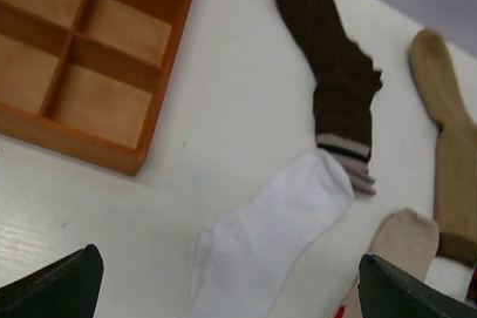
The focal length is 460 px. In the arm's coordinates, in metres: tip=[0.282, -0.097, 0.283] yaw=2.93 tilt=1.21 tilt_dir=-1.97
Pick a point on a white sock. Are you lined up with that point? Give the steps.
White sock: pixel (244, 257)
Spot straight below the gripper: (96, 308)
Error right in the picture ≈ 0.132 m
Error up in the picture ≈ 0.055 m
Picture right, in the arm's axes = (cos(yaw), sin(yaw)) = (cos(2.93), sin(2.93)) = (-0.978, 0.210)
Picture up, in the arm's axes = (-sin(yaw), cos(yaw)) = (-0.210, -0.978)
Move = error right × picture right + error up × picture up = 0.132 × (-0.978, 0.210) + 0.055 × (-0.210, -0.978) = (-0.141, -0.026) m
New position = tip + move = (0.282, -0.097) + (-0.141, -0.026) = (0.141, -0.123) m
Length of the move = √((-0.141)² + (-0.026)²) = 0.143 m
Lined up (within 0.02 m)? 0.143 ≥ 0.02, so no
